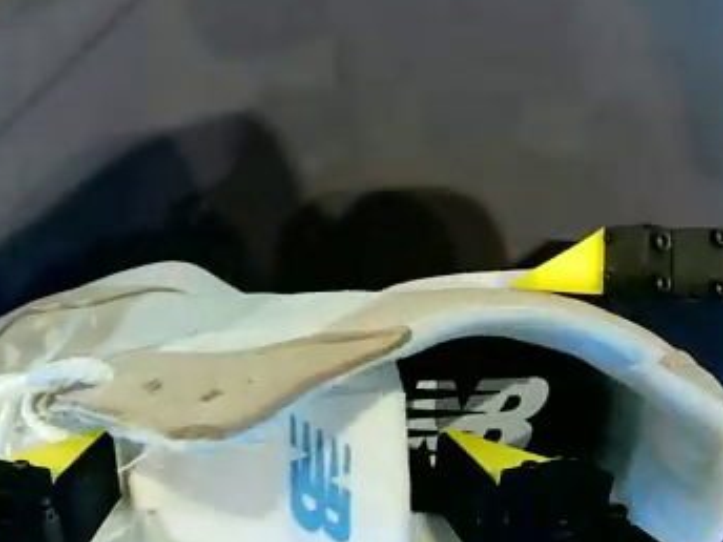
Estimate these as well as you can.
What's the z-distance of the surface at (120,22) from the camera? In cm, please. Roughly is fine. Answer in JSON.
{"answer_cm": 18}

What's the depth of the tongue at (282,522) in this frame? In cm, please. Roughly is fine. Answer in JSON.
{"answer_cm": 9}

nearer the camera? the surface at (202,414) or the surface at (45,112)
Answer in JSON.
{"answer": "surface at (202,414)"}

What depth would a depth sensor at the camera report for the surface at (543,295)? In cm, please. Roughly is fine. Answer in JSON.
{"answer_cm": 10}

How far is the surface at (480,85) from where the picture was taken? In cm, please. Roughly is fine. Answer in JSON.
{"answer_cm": 18}

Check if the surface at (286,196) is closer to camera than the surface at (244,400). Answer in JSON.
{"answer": false}

